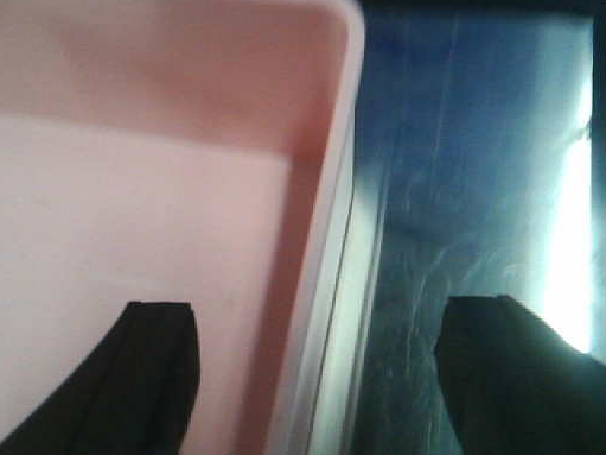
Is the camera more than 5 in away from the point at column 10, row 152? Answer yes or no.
yes

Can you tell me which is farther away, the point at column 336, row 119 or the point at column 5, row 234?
the point at column 5, row 234

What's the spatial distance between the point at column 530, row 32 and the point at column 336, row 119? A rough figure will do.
7 in

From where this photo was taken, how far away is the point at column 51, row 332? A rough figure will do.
10 in

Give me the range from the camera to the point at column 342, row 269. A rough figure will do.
9 in

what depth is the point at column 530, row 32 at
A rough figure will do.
11 in

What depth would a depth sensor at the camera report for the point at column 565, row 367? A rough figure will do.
4 in

